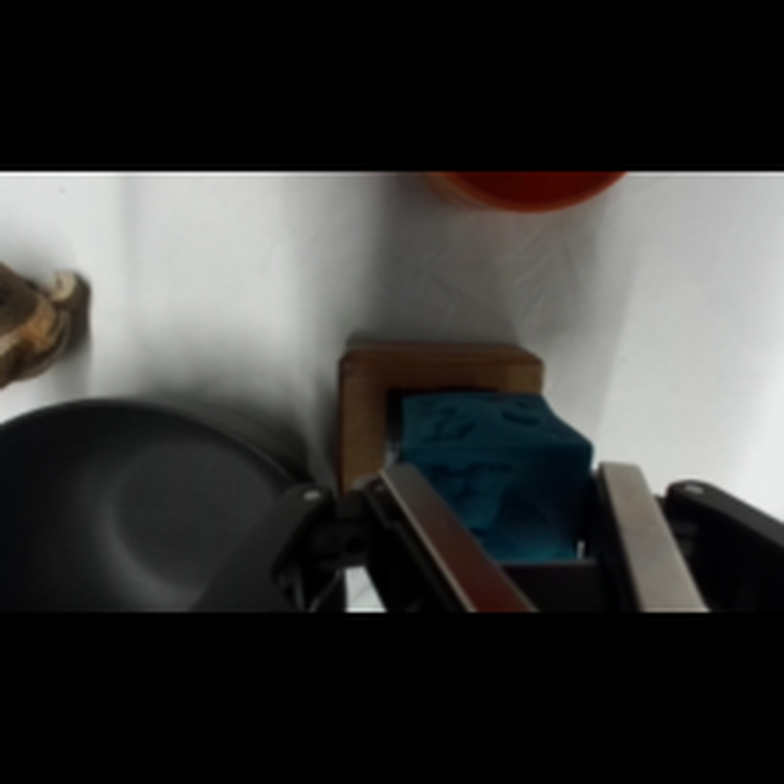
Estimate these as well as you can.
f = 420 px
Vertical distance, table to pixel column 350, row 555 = 11.7 centimeters
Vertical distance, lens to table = 21.3 centimeters
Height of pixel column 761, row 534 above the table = 13.1 centimeters
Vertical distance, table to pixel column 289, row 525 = 12.5 centimeters
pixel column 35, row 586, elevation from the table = 2.9 centimeters
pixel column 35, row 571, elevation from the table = 2.7 centimeters
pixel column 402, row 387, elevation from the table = 3.7 centimeters
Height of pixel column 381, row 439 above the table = 3.7 centimeters
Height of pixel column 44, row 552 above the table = 2.2 centimeters
